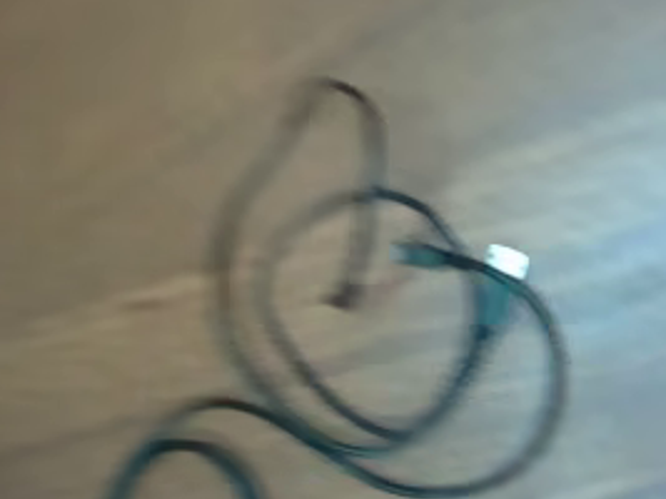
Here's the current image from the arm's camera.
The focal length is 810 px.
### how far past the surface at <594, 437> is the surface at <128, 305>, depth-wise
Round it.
The gap is 12 cm.

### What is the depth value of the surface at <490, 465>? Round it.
Roughly 41 cm.

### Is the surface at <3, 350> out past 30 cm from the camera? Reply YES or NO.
YES

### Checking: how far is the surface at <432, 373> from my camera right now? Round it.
It's about 42 cm away.

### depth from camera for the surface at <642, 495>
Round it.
About 38 cm.

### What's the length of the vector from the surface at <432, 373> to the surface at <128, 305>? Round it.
About 20 cm, straight-line.

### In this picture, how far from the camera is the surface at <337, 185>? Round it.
46 cm, roughly.

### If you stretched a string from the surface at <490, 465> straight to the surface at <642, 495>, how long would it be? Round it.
Approximately 7 cm.

